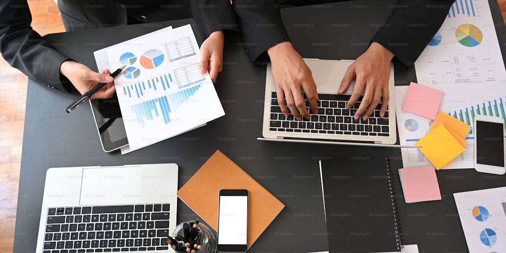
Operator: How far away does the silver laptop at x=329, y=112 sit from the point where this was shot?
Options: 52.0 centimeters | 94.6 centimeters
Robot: 94.6 centimeters
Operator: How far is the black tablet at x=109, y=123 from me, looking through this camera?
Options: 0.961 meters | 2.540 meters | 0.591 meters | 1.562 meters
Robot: 0.961 meters
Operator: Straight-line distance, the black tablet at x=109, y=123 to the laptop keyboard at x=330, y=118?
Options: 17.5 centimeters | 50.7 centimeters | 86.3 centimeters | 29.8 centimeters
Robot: 50.7 centimeters
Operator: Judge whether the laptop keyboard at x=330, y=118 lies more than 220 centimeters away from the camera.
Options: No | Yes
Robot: No
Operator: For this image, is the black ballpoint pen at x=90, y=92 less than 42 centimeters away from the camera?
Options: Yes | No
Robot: No
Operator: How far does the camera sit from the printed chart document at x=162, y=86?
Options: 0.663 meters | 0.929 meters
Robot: 0.929 meters
